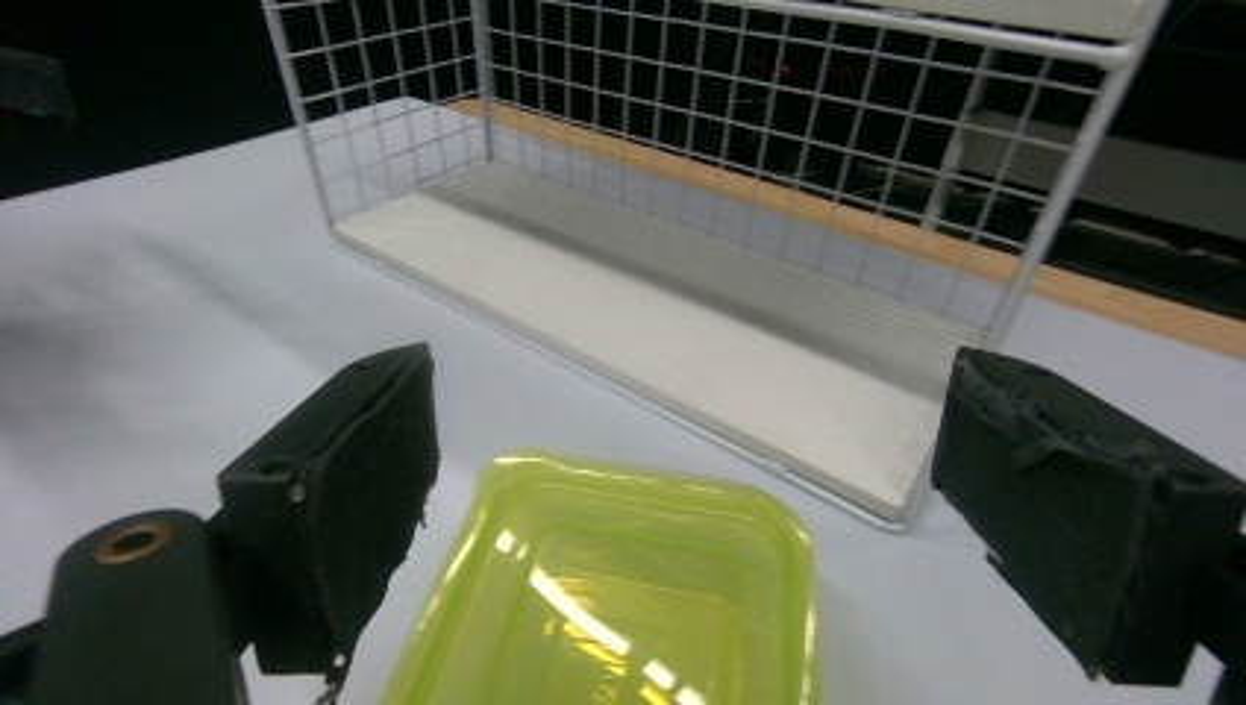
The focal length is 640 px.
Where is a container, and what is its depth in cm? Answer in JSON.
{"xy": [633, 603], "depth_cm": 23.8}
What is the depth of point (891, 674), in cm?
22.0
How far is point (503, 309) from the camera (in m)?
0.365
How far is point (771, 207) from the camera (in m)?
0.490
